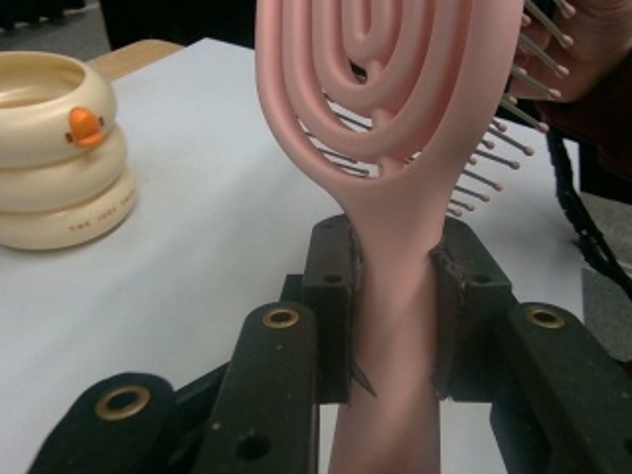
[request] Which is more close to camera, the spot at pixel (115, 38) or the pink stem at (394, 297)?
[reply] pink stem at (394, 297)
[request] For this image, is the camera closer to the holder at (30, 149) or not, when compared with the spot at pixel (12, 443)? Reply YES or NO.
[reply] NO.
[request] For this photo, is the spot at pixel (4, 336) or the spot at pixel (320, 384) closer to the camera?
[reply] spot at pixel (320, 384)
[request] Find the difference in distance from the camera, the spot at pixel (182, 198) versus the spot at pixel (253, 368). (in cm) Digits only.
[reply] 28.6
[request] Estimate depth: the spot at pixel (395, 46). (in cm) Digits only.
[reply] 8.3
